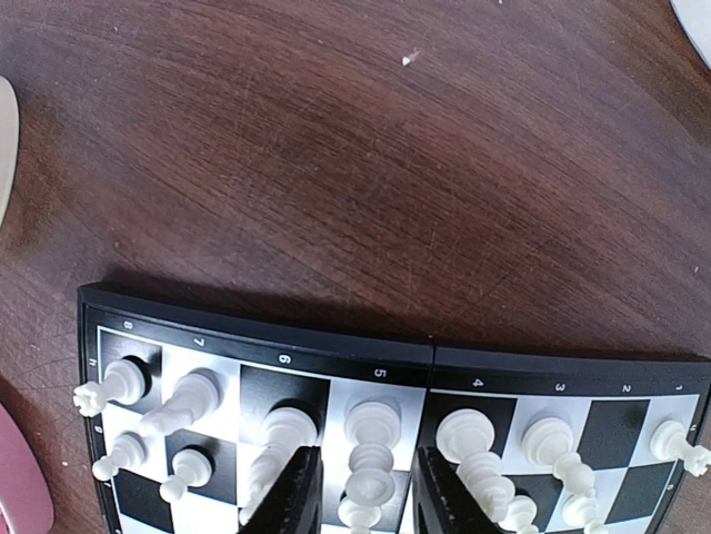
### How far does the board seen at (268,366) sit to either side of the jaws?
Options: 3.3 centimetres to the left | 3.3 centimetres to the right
3.3 centimetres to the left

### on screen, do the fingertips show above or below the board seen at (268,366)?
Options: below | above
below

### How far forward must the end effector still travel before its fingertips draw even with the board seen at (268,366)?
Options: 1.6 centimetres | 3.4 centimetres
3.4 centimetres

